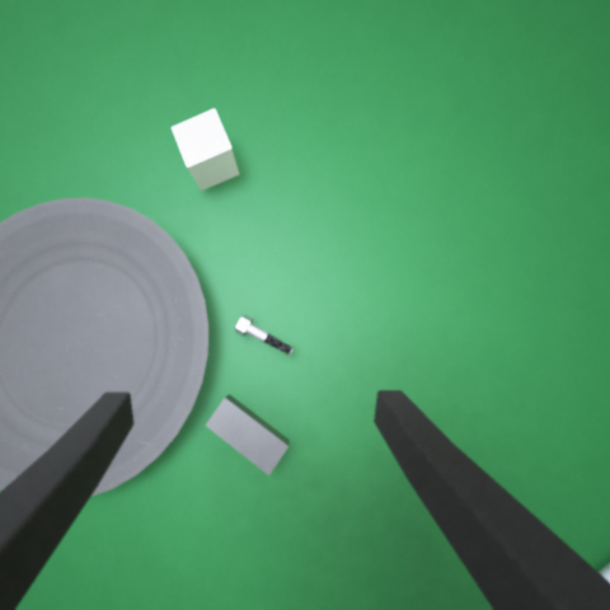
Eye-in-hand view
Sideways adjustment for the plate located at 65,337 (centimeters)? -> 13.8 centimeters left, roughly.
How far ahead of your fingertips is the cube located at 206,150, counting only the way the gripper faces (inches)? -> 5.1 inches from the fingertips.
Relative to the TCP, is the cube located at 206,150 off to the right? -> nope
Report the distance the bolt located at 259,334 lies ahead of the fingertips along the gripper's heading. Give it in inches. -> About 3.9 inches, forward only.
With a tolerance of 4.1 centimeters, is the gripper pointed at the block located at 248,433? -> nope
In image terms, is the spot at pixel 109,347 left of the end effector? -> yep
